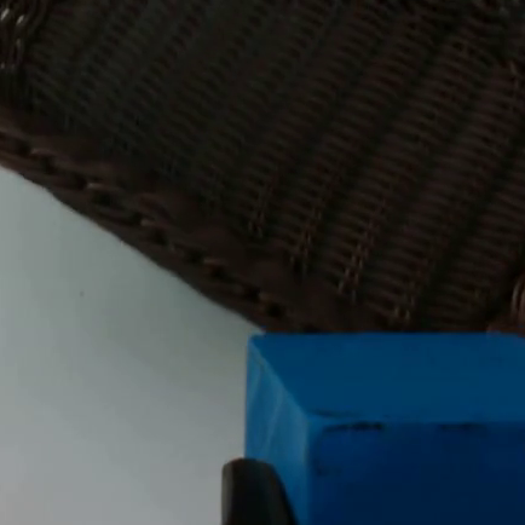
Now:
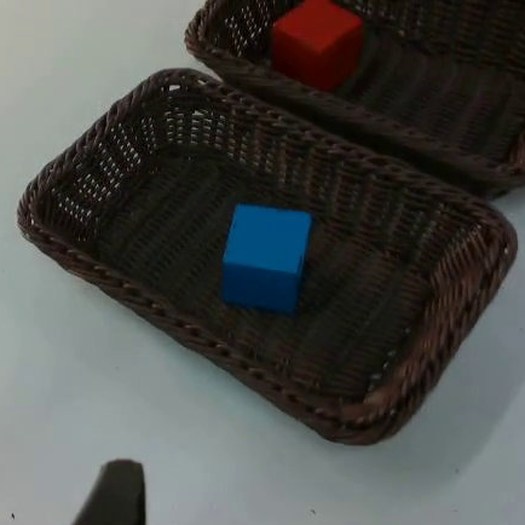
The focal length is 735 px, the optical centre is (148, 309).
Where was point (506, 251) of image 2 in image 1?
out of view
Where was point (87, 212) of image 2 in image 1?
[2, 12]
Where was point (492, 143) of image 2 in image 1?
out of view
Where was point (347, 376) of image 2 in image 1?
[451, 294]
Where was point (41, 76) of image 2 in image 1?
out of view
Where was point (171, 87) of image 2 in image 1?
out of view
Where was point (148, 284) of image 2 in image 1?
[120, 147]
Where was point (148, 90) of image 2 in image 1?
out of view
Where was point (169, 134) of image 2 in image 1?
out of view
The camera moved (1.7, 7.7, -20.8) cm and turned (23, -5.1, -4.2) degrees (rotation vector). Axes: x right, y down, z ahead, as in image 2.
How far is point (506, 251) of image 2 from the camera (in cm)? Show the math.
Match in image 1: out of view, so can't triangulate
Estimated depth ≈ 45.4 cm
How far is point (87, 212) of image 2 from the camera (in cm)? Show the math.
Match in image 1: (2, 12)
Lens distortion: small
With the camera's turn undone = (2, 12) rotated by (-23, 5.1, 4.2) degrees = (88, 317)
Shift in y = 317 − 212 = 105 px
Pixels from centre = 317 − 309 = 8 px
Depth = (focal length × move down − pixels from centre × move ahead) / shift = (735 × 7.7 − 8 × (-20.8)) / 105 = (5659.5 − (-166.4)) / 105 = 5825.9 / 105 = 55.5 cm
